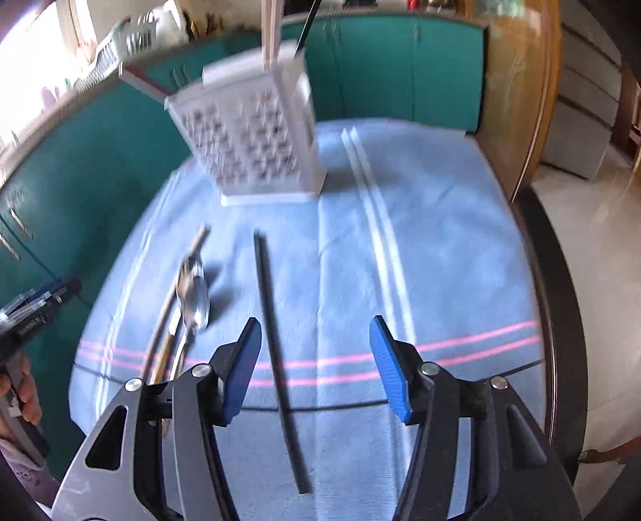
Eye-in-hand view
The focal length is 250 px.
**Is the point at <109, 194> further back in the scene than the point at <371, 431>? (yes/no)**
Yes.

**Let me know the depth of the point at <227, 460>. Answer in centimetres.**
13.3

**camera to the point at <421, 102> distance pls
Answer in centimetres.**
114.2

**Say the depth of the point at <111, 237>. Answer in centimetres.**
51.2

